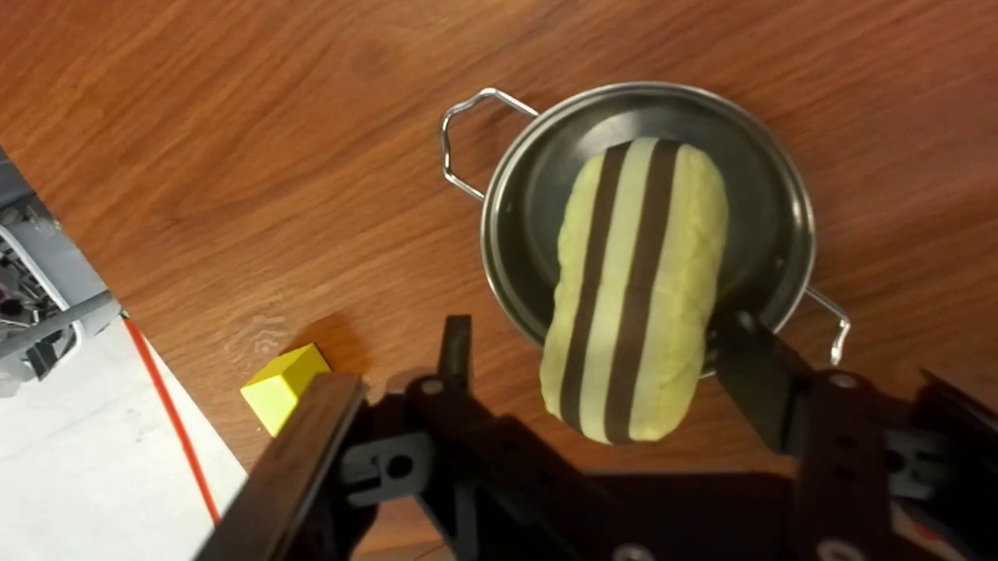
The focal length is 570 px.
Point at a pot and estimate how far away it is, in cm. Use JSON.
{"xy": [752, 188], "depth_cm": 16.8}
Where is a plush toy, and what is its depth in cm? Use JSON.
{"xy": [635, 288], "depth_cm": 15.5}
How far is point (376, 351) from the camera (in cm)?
27.4
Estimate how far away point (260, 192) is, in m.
0.257
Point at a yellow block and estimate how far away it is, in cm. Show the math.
Location: (285, 386)
Endpoints: (256, 414), (319, 351)
Apparent size = sqrt((319 - 256)**2 + (414 - 351)**2) = 89 px
True size ~ 4.1 cm
Distance from the camera = focal length * true size / apparent size = 570 * 4.1 / 89 = 26.3 cm
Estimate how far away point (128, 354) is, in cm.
152.6
